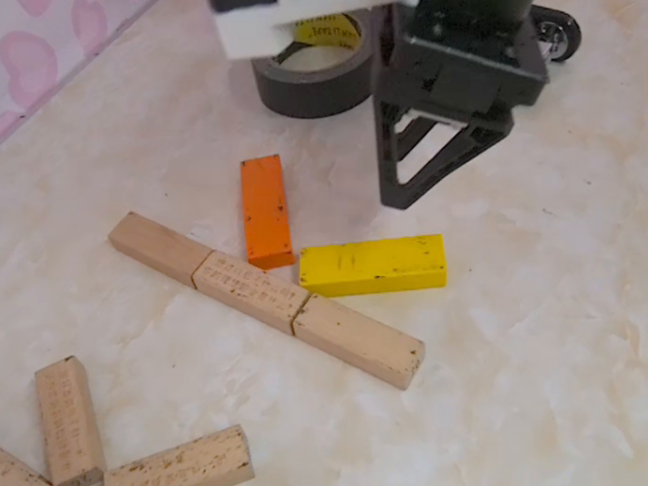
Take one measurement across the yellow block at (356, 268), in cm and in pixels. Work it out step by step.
Physical span ≈ 9.0 cm
Edge pixels: (299, 274), (445, 260)
Span in the image = √((445 − 299)² + (274 − 260)²) = 147 px
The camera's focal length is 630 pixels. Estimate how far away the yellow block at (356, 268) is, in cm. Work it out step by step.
Depth = focal length × physical span ÷ span in the image = 630 × 9.0 ÷ 147 = 38.6 cm
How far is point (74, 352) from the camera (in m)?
0.393
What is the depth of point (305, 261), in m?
0.394
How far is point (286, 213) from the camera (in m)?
0.420
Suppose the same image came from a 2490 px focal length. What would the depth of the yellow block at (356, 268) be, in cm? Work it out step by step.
Depth = focal length × physical span ÷ span in the image = 2490 × 9.0 ÷ 147 = 152.4 cm
